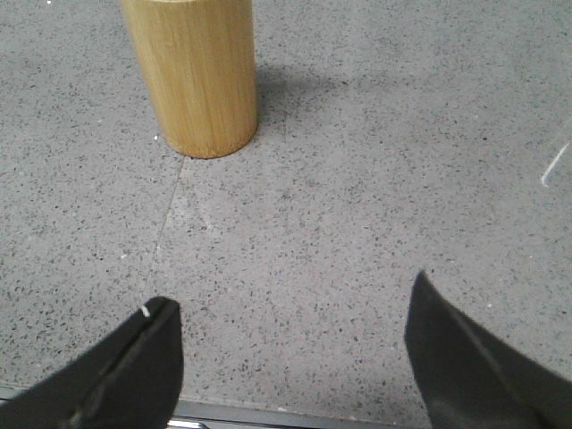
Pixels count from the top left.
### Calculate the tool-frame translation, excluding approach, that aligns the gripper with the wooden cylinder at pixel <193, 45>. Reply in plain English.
You'd move 5.7 centimetres to the left and 6.7 centimetres up.

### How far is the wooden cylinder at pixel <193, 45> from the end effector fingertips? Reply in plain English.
Around 20.0 centimetres, I'd say.

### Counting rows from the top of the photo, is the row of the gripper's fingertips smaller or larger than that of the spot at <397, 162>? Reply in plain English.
The row number is larger for the gripper's fingertips.

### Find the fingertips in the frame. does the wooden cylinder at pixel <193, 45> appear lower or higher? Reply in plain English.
The wooden cylinder at pixel <193, 45> is higher in the frame.

